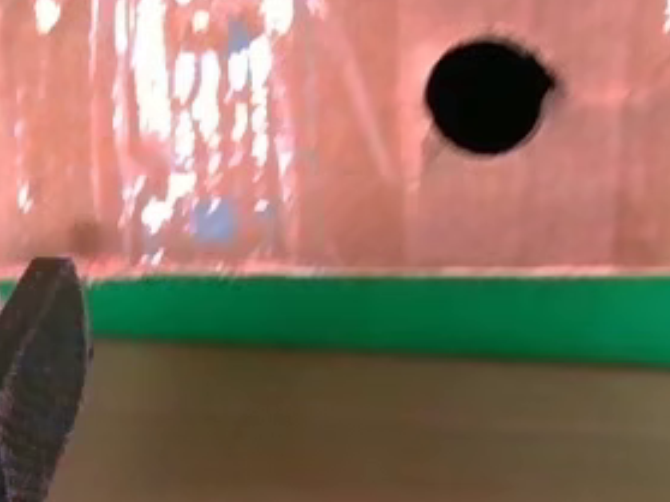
<question>Quick one: depth of point (x=339, y=471), in centimeters? A rough figure will do.</question>
<answer>35</answer>
<question>From where this photo was taken, how far away is point (x=212, y=399), in centimeters? A rough figure will do.</question>
<answer>39</answer>
<question>Verify: point (x=584, y=392) has smaller depth from the camera than point (x=330, y=479). Return a boolean.</question>
<answer>false</answer>
<question>Please tell me the depth of point (x=601, y=395) as seen from the camera. In centimeters, please. A rough figure will do.</question>
<answer>40</answer>
<question>Checking: how far is point (x=606, y=433) from my camera right now, in centimeters? A rough figure will do.</question>
<answer>38</answer>
